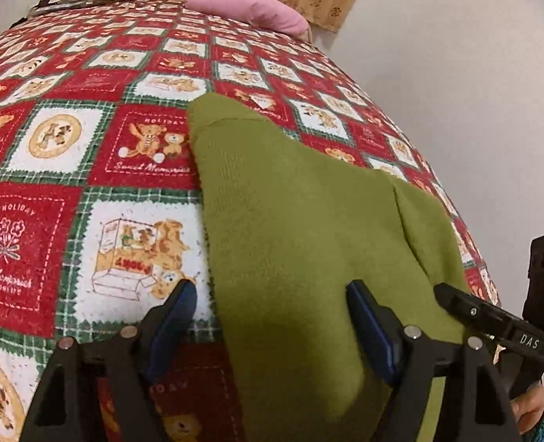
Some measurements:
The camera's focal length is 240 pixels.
Which is nearer to us in this shot, the spot at pixel (x=188, y=394) or the spot at pixel (x=203, y=231)? Answer: The spot at pixel (x=188, y=394).
I want to know how far the spot at pixel (x=126, y=191) is from the camera. Roughly is fine. Answer: 12cm.
Along the viewing direction, how far away is the spot at pixel (x=343, y=378)? Roughly is fine. Answer: 8cm.
